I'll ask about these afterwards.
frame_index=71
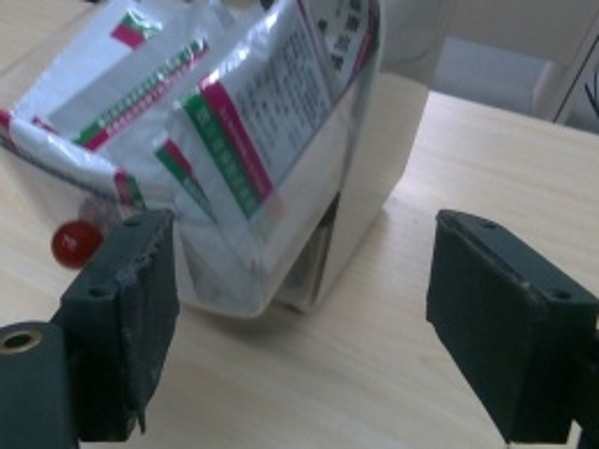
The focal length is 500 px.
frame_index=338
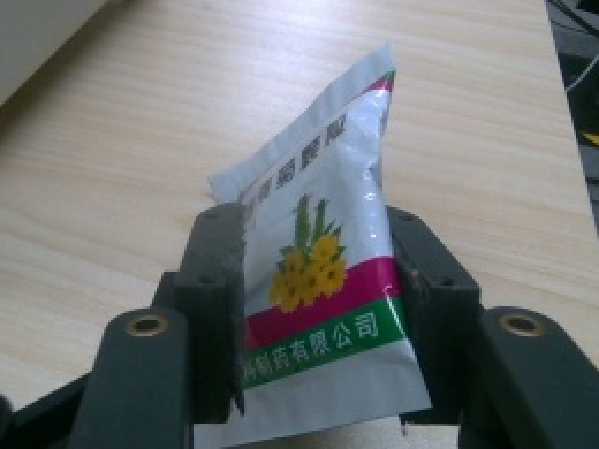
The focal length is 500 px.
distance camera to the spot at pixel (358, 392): 2.9 inches.
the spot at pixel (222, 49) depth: 7.9 inches.
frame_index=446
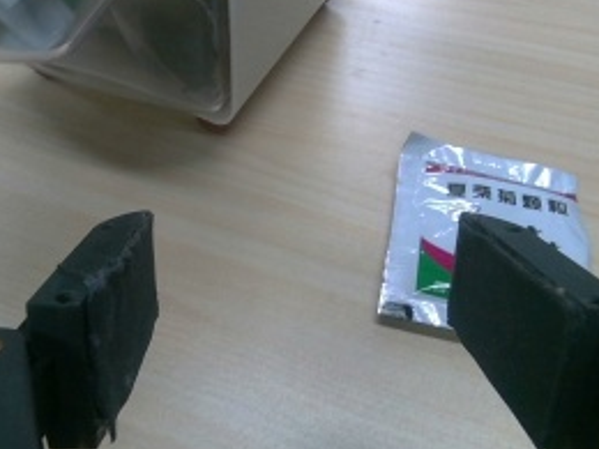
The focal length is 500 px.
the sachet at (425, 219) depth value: 7.3 inches.
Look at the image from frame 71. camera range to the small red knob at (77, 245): 6.3 inches.
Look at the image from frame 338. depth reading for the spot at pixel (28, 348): 4.8 inches.
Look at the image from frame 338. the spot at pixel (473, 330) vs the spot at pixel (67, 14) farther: The spot at pixel (67, 14).
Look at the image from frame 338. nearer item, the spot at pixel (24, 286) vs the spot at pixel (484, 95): The spot at pixel (24, 286).
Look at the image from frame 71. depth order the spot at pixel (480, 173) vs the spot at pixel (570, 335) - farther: The spot at pixel (480, 173).
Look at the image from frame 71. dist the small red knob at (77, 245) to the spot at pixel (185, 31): 3.1 inches.
